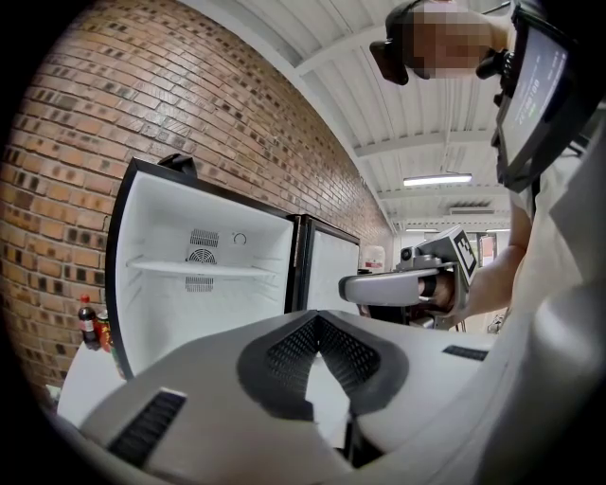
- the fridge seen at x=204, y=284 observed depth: 378 millimeters.
